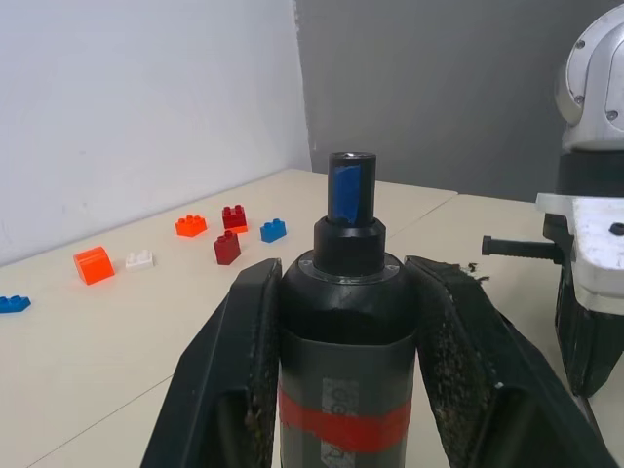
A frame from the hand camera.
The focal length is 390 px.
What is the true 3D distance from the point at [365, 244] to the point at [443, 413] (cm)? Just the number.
3.7
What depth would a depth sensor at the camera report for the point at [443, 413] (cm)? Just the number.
7.5
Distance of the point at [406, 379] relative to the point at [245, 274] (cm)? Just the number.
4.4
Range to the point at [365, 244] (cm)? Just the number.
8.3
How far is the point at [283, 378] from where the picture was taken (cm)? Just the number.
9.2
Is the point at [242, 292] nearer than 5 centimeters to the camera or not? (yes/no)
No
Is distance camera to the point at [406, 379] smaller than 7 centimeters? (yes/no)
No
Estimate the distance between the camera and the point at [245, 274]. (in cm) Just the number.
8.7
